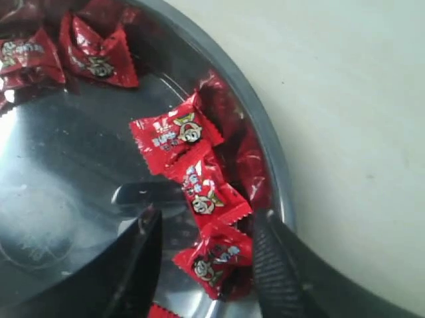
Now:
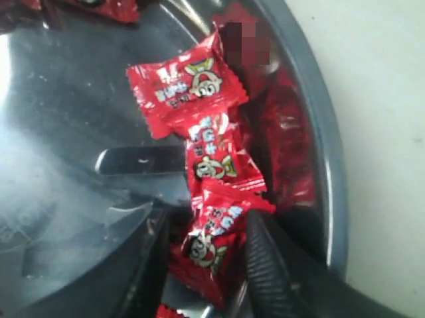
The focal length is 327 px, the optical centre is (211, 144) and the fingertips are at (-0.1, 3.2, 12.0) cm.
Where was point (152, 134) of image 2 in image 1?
[151, 171]
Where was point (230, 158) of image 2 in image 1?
[213, 191]
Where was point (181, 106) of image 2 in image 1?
[172, 149]
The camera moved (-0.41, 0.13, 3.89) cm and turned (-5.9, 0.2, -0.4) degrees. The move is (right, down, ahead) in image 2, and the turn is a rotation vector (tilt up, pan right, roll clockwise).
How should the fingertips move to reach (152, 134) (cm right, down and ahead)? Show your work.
In image 1: (151, 171)
Lens distortion: small
Without the rotation = (151, 171) rotated by (5.9, -0.2, 0.4) degrees = (150, 137)
Parallax in y = 137 - 134 = 3 px, too small to triangulate
Depth by eye ≈ 12.0 cm
Right of the camera = (x - centre x) × depth / focal length = (152 - 211) × 12.0 / 327 = -2.2 cm
Down from the camera = (y - centre y) × depth / focal length = (134 - 144) × 12.0 / 327 = -0.4 cm
From the fingertips = (right, down, depth) - fingertips = (-2.2, -0.4, 12.0) - (-0.1, 3.2, 12.0) = (-2.1, -3.6, 0.0) cm
Between the fingers? no
